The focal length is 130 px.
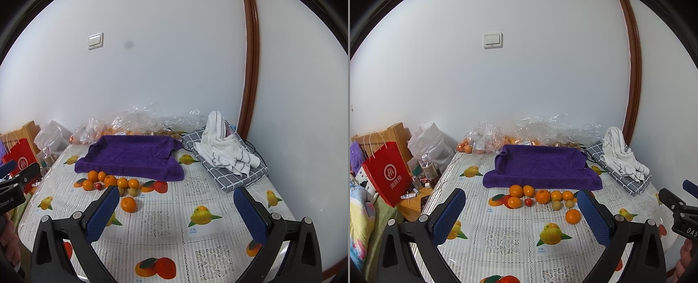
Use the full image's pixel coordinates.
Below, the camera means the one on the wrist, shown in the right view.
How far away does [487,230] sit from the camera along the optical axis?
0.275 metres

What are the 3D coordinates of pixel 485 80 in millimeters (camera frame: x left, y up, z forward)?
(175, 332, 553)

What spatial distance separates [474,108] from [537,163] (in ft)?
1.332

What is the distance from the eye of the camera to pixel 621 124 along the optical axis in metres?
0.658

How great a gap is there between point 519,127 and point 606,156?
41.2cm

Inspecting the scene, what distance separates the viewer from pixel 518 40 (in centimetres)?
46.0

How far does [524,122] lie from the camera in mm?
622

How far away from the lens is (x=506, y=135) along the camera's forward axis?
0.620 m

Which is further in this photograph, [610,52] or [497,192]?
[610,52]

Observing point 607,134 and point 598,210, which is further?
point 607,134

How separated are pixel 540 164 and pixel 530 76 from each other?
15.67 inches

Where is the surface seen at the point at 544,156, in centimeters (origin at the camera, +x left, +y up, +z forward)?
(-9.5, -2.3, 56.1)

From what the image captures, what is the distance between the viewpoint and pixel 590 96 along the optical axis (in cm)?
58.8

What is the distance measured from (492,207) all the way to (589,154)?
477mm

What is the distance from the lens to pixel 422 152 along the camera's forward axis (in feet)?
1.711

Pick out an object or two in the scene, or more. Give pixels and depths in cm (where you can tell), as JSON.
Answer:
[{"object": "purple towel tray", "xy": [541, 165], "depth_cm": 50.6}, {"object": "white striped towel", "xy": [621, 152], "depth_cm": 43.2}, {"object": "small red fruit", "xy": [528, 202], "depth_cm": 34.2}, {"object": "red paper bag", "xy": [386, 174]}]

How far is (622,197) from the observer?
34.5 centimetres

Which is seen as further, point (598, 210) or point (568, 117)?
point (568, 117)
